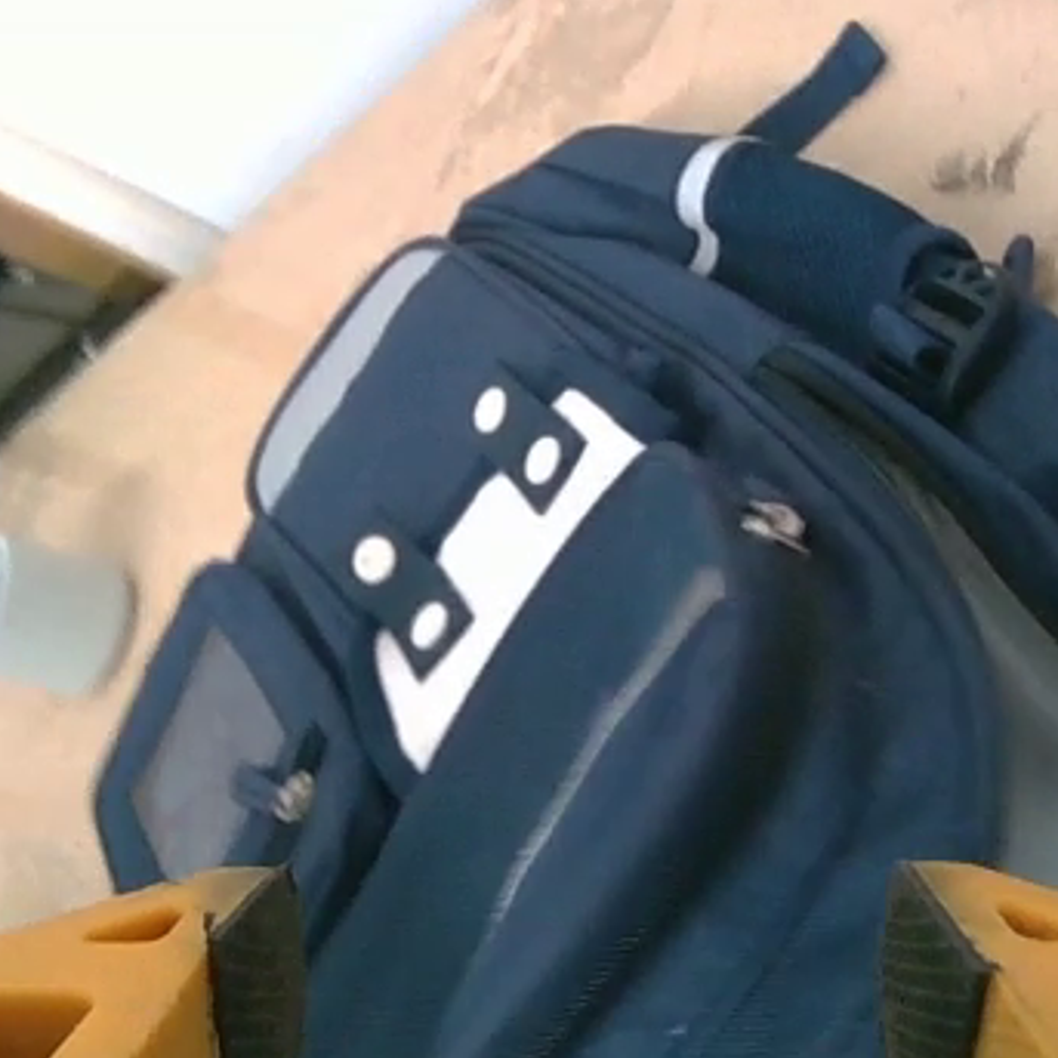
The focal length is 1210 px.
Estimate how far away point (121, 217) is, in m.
0.81
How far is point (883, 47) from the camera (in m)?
0.40
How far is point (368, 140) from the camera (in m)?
0.65
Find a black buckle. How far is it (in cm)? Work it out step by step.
Pixel: (942, 337)
Edge pixels: (914, 282), (1007, 344)
Apparent span = √((1007 − 914)² + (344 − 282)²) = 112 px
Real span ≈ 2.7 cm
Depth = focal length × real span ÷ apparent span = 1210 × 2.7 ÷ 112 = 29.2 cm
